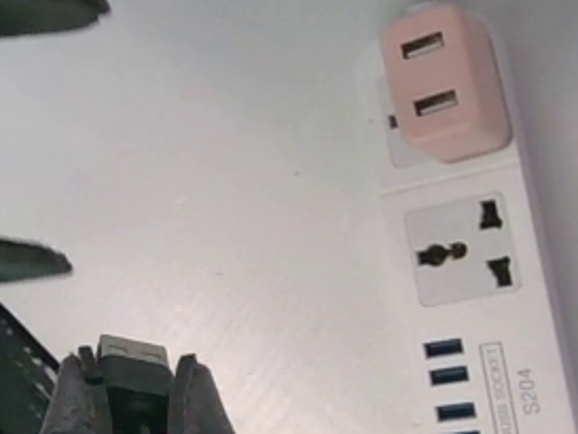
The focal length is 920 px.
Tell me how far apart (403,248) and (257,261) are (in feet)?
0.241

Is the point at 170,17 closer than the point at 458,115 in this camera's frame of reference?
No

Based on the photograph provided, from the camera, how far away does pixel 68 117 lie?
41.5cm

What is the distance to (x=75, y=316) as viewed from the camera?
406 millimetres

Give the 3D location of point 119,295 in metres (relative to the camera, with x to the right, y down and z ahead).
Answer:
(-0.076, 0.035, 0.399)

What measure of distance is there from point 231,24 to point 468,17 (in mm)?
131

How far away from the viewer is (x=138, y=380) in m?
0.128

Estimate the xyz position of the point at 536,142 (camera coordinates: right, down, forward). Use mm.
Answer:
(86, -26, 343)

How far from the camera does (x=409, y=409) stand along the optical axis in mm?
352

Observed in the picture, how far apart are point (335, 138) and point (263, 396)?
0.354ft

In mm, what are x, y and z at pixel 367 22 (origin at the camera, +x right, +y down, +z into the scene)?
(29, -75, 369)

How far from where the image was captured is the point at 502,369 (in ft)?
1.022

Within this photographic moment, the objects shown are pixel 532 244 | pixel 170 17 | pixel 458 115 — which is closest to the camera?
pixel 458 115

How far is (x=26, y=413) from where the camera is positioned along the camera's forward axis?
41.0 cm

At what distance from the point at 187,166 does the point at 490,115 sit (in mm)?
149

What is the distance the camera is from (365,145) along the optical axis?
0.365 m

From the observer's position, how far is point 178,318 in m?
0.387

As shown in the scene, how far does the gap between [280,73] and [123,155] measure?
79 mm

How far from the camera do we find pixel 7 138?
16.78 inches

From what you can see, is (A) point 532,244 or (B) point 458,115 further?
(A) point 532,244

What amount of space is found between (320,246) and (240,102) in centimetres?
7.0

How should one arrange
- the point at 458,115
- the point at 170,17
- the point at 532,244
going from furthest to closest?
the point at 170,17 > the point at 532,244 > the point at 458,115
